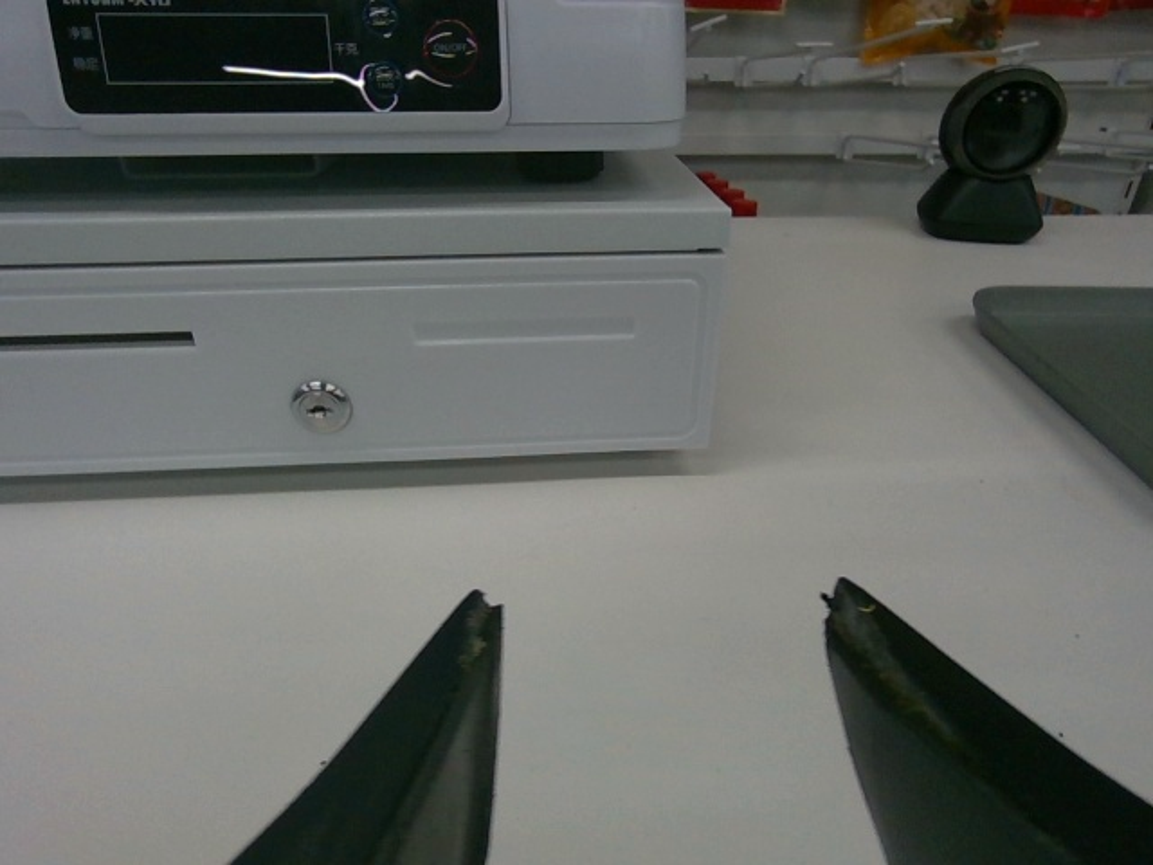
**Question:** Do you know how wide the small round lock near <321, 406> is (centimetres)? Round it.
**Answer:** Around 2 cm

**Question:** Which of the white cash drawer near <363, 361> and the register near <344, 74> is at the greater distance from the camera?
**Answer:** The white cash drawer

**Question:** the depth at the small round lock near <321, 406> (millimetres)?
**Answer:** Around 274 mm

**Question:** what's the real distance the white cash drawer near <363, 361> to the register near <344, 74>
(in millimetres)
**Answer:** Around 95 mm

